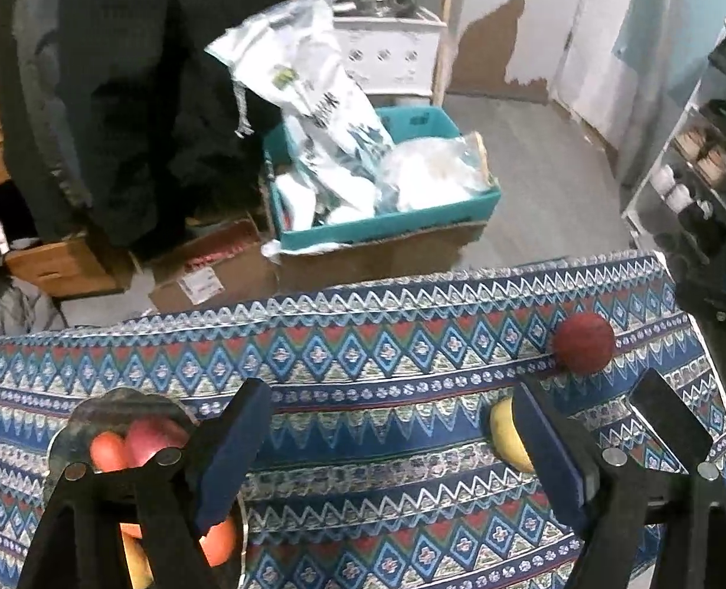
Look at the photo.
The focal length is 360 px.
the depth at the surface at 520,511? It's roughly 11 inches from the lens.
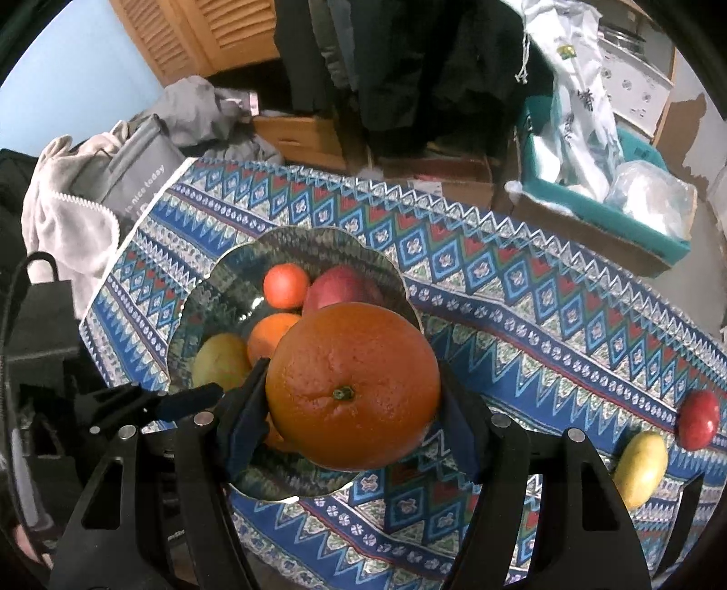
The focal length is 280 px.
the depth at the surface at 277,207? It's roughly 13 inches from the lens.
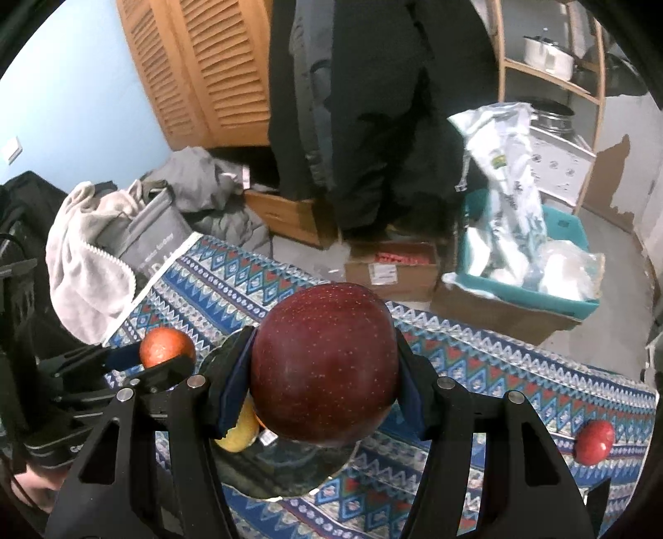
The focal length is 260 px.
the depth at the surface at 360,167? It's roughly 18 inches from the lens.
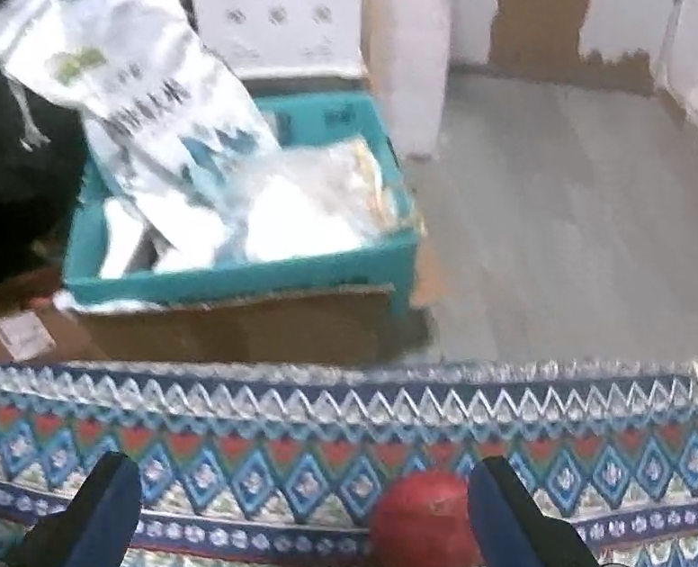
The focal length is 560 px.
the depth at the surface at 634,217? It's roughly 44 inches from the lens.
